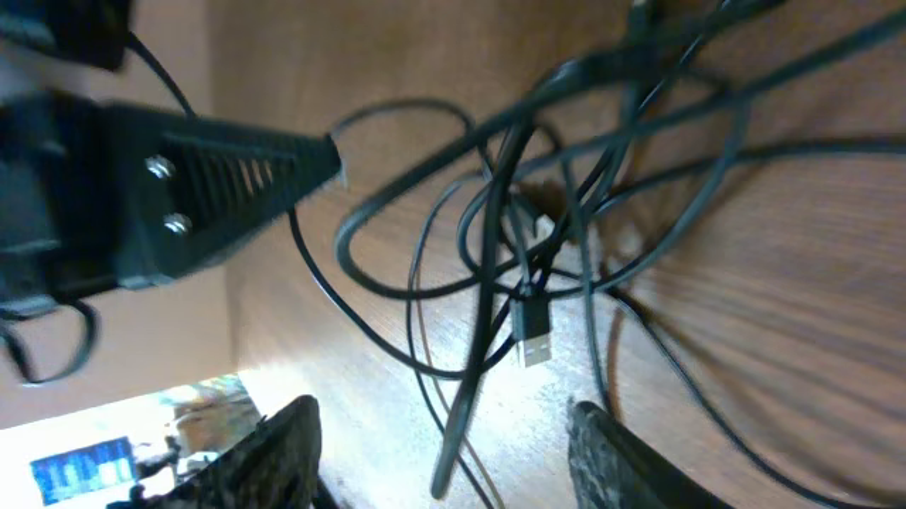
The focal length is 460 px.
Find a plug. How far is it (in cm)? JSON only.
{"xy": [532, 308], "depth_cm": 17.4}
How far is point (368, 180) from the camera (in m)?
0.333
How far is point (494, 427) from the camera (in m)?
0.250
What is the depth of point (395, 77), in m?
0.288
